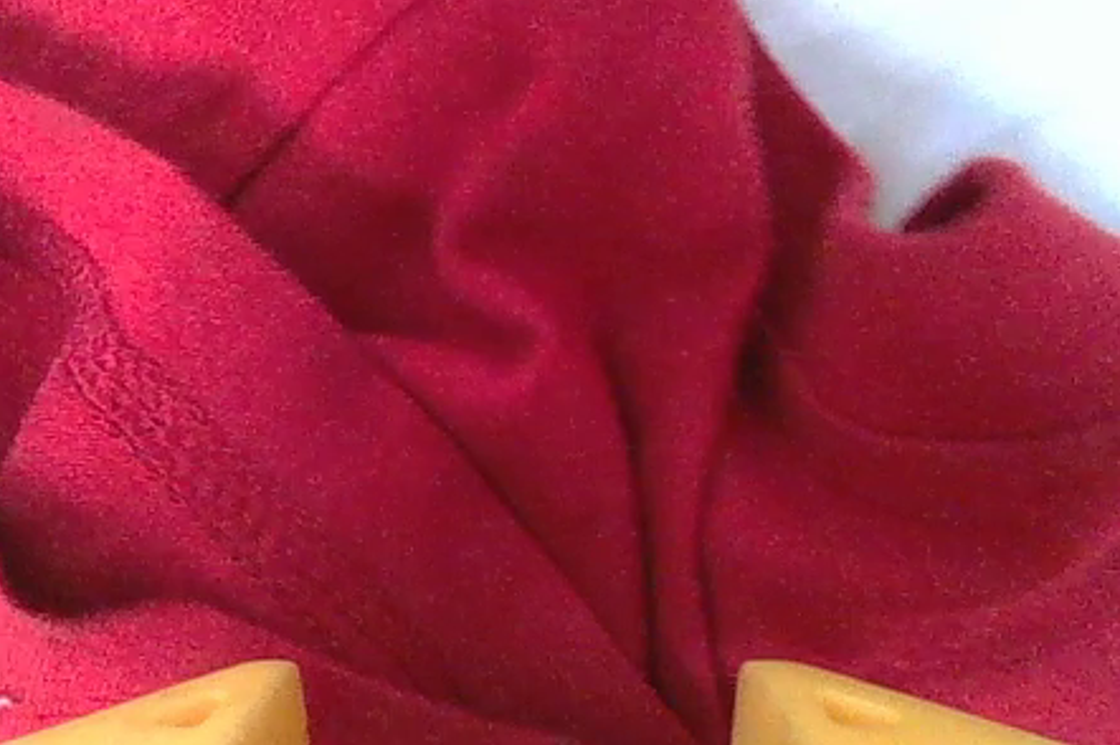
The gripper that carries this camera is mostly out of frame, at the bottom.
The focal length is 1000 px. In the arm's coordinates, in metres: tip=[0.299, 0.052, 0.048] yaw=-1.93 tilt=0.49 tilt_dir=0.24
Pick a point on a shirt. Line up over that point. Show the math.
Shirt: at (467, 173)
Where the gripper would land: (553, 664)
Gap right in the image ≈ -0.011 m
Gap up in the image ≈ 0.052 m
Image right, in the arm's axes = (cos(yaw), sin(yaw)) = (cos(-1.93), sin(-1.93)) = (-0.352, -0.936)
Image up, in the arm's axes = (-sin(yaw), cos(yaw)) = (0.936, -0.352)
Move = gap right × image right + gap up × image up = -0.011 × (-0.352, -0.936) + 0.052 × (0.936, -0.352) = (0.053, -0.008) m
Target = tip + move = (0.299, 0.052) + (0.053, -0.008) = (0.352, 0.044) m
Distance to move = √(0.053² + (-0.008)²) = 0.054 m
Lined up already (within 0.02 m)? 0.054 ≥ 0.02, so no
